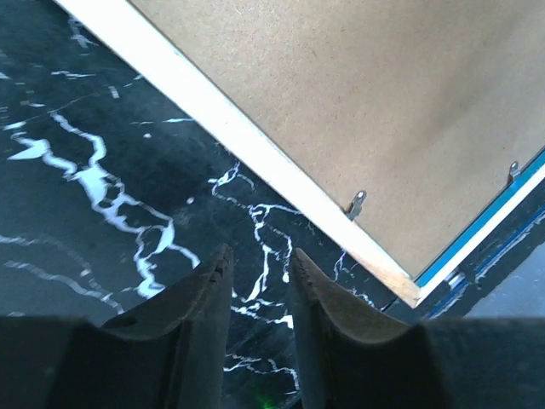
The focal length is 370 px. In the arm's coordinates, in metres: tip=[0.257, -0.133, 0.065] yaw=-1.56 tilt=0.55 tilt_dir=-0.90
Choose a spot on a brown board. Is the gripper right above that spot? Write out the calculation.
Brown board: pixel (408, 93)
Where the gripper would land: (217, 196)
Error right in the image ~ 0.104 m
Error up in the image ~ 0.043 m
Image right, in the arm's axes = (cos(yaw), sin(yaw)) = (cos(-1.56), sin(-1.56)) = (0.011, -1.000)
Image up, in the arm's axes = (-sin(yaw), cos(yaw)) = (1.000, 0.011)
Move = error right * image right + error up * image up = 0.104 * (0.011, -1.000) + 0.043 * (1.000, 0.011) = (0.044, -0.104) m
New position = tip + move = (0.257, -0.133) + (0.044, -0.104) = (0.301, -0.237) m
Length of the move = sqrt(0.044**2 + (-0.104)**2) = 0.113 m
Lined up (within 0.02 m)? 0.113 >= 0.02, so no
